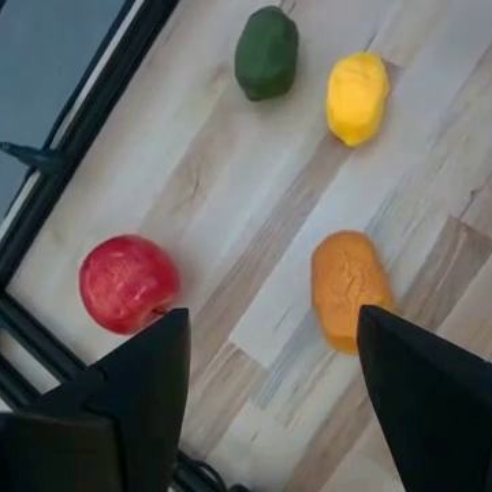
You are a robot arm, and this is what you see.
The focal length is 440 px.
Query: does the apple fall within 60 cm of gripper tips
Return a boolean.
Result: True
